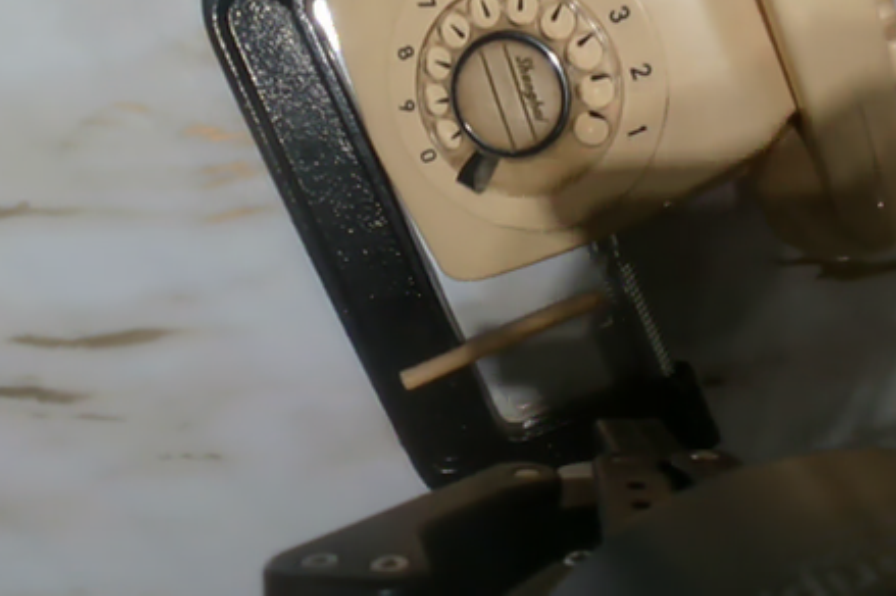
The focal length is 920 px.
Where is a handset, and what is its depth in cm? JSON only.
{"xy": [829, 45], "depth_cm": 31.0}
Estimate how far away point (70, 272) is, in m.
0.415
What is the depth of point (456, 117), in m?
0.341
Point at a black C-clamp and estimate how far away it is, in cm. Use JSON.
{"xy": [317, 211], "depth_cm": 40.7}
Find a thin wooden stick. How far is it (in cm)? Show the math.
Pixel: (501, 345)
Endpoints: (403, 380), (603, 293)
Apparent span = sqrt((603 - 403)^2 + (380 - 293)^2) = 218 px
Real span ≈ 10.0 cm
Depth = focal length * real span / apparent span = 920 * 10.0 / 218 = 42.2 cm
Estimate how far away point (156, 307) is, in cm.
41.9
